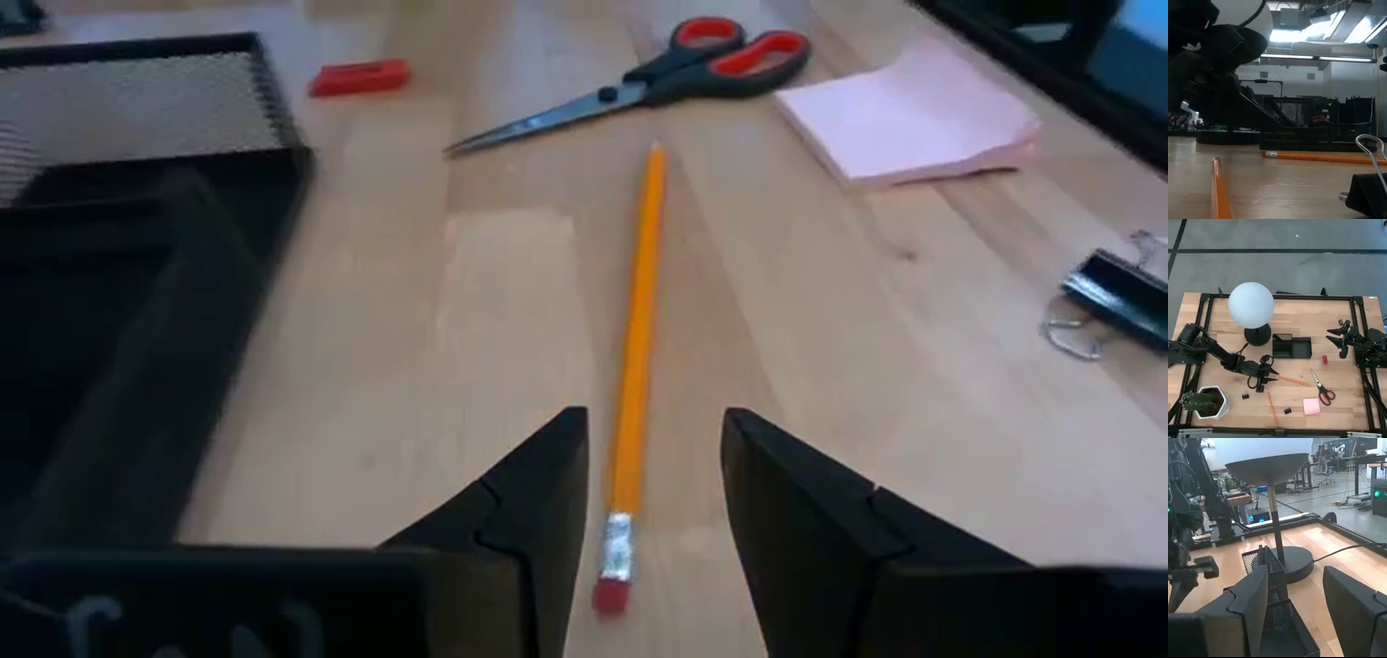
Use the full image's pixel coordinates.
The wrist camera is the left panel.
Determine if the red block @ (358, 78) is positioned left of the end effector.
Yes
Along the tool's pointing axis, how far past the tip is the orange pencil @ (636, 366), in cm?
About 5.5 centimetres
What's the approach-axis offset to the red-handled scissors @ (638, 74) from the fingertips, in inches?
About 8.3 inches
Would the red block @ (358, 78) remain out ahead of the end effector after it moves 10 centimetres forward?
Yes
